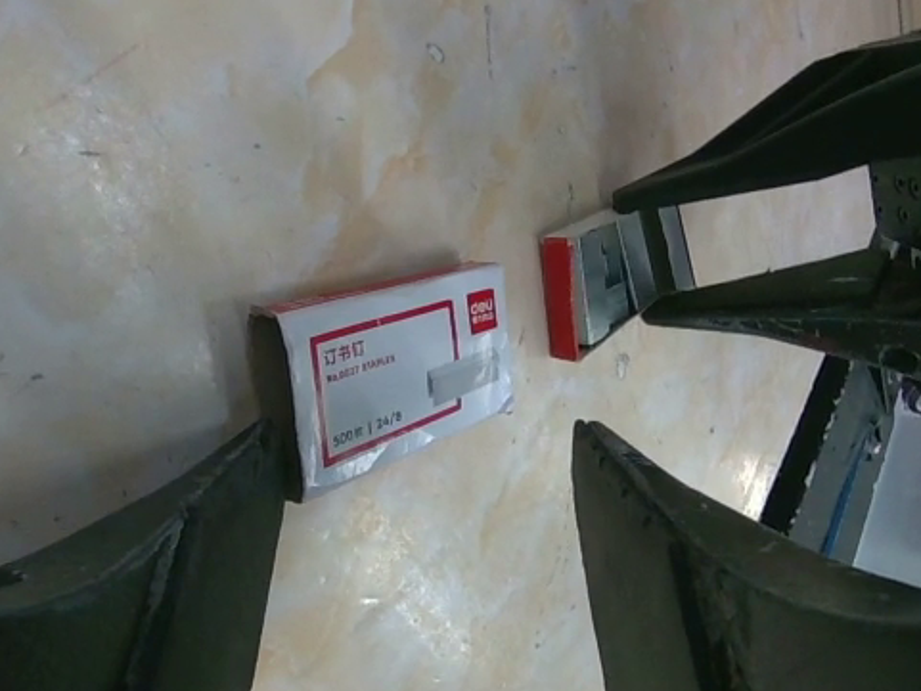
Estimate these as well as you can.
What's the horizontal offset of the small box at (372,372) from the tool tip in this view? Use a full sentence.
I need to move sideways to line up with the small box at (372,372), and the move is 0.5in to the left.

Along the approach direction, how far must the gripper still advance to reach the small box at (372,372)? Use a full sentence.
The fingertips would come level with the small box at (372,372) after a forward move of 0.6in.

